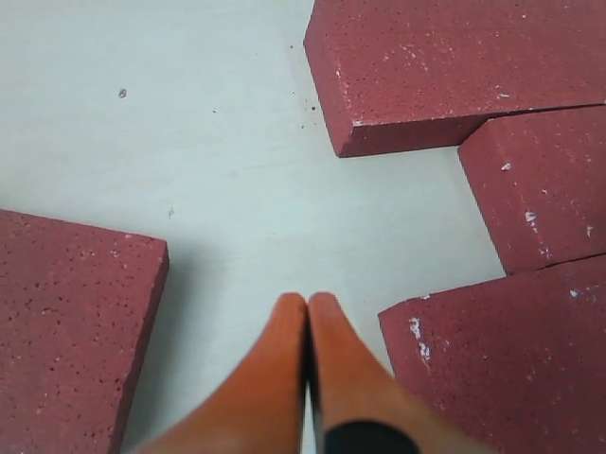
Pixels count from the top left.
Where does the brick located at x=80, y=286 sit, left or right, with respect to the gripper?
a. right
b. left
b. left
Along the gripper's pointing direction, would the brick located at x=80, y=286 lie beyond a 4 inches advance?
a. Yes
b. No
a. Yes
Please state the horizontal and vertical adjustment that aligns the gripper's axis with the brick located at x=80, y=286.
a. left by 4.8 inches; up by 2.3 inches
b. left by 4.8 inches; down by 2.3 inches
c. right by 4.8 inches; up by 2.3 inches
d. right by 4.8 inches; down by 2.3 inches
b. left by 4.8 inches; down by 2.3 inches
